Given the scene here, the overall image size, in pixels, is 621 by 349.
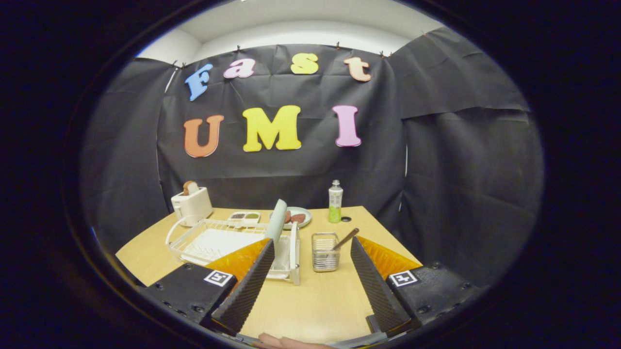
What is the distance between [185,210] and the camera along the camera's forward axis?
1.590 feet

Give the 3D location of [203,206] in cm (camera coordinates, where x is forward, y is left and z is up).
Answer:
(61.8, 55.4, -16.4)

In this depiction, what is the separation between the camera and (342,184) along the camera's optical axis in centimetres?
96.1

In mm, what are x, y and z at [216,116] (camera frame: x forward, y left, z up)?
(776, 633, 453)

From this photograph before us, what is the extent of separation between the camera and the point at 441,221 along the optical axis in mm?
613

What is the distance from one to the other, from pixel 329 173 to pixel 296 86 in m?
0.69

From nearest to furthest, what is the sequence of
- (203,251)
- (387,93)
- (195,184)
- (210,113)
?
1. (203,251)
2. (195,184)
3. (210,113)
4. (387,93)

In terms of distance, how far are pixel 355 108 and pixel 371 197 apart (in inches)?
26.56

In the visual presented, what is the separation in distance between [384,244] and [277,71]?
1.26 metres

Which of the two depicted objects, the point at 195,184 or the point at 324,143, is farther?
the point at 324,143

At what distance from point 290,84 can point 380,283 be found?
1109mm

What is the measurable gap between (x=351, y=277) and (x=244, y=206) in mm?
796

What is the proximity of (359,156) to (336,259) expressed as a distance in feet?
2.46

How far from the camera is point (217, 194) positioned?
2.809 ft

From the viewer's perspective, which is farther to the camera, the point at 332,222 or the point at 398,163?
the point at 398,163

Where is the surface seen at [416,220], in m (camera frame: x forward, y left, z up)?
(0.817, -0.659, -0.314)

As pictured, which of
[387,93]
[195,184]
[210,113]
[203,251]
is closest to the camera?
[203,251]

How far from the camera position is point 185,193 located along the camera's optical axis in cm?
53.7

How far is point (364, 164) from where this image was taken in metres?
0.96

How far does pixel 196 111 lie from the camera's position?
727 millimetres

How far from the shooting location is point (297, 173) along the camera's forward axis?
91.8 centimetres

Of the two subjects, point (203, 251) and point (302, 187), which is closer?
point (203, 251)

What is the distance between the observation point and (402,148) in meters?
0.94
